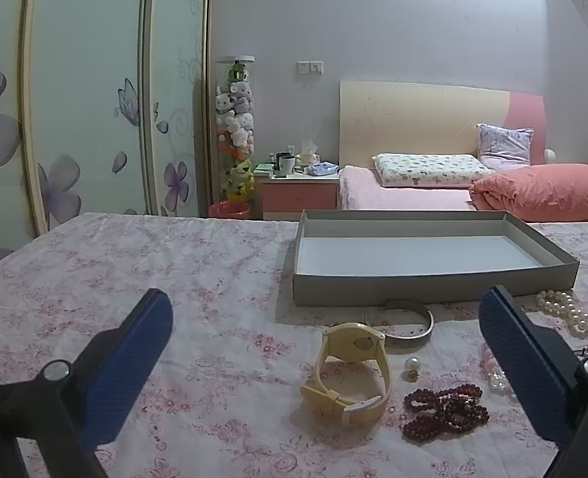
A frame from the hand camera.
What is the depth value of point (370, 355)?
That's 263 mm.
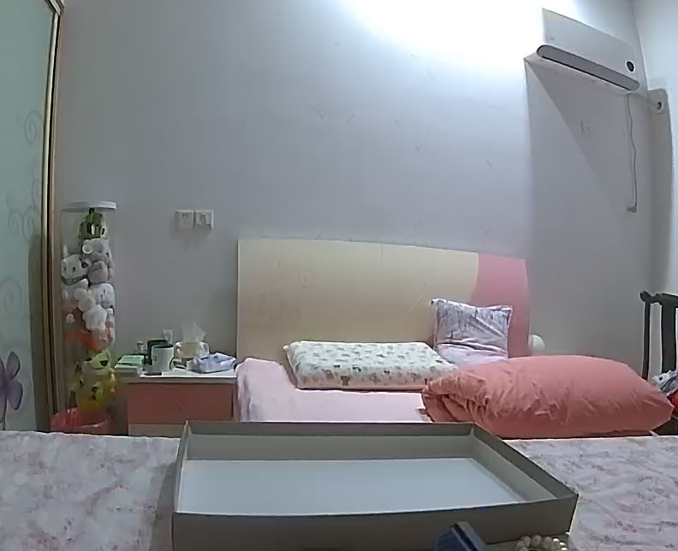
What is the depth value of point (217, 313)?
That's 2325 mm.
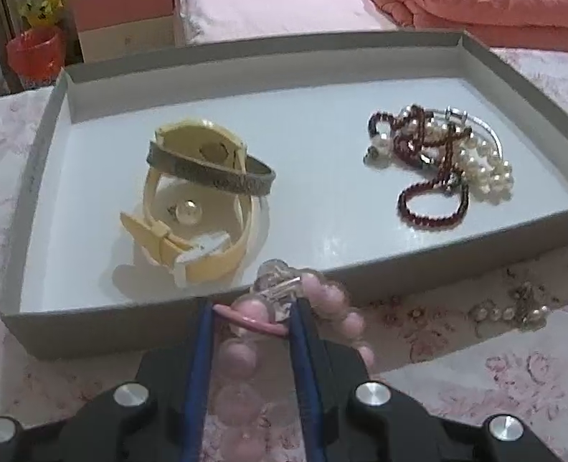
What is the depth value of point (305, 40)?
That's 302 mm.
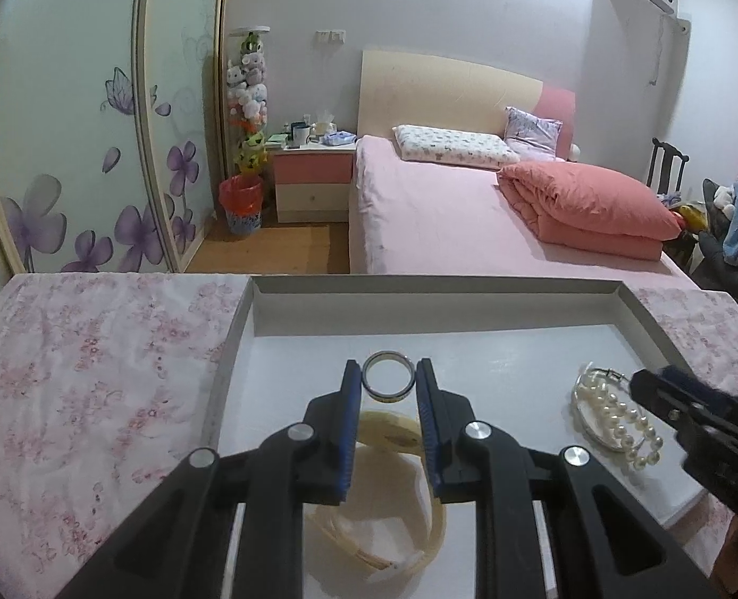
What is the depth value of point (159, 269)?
That's 1249 mm.
